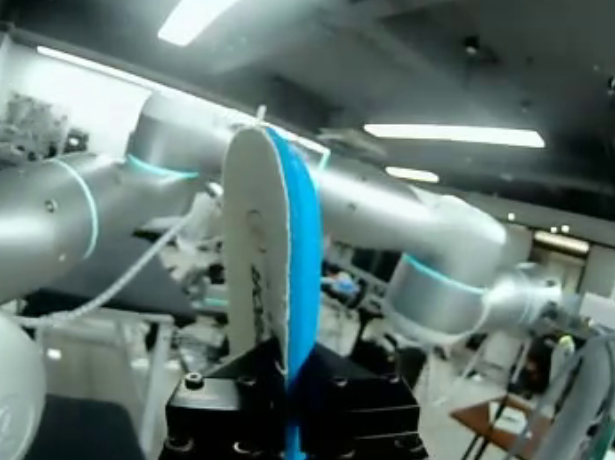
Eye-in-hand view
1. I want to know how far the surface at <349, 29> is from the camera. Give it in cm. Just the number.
300
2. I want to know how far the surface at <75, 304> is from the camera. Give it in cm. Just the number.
109
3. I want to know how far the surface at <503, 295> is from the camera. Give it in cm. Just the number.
51
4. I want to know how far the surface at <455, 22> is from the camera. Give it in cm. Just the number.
246
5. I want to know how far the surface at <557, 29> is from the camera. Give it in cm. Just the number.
199
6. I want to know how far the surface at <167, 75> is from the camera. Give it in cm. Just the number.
424
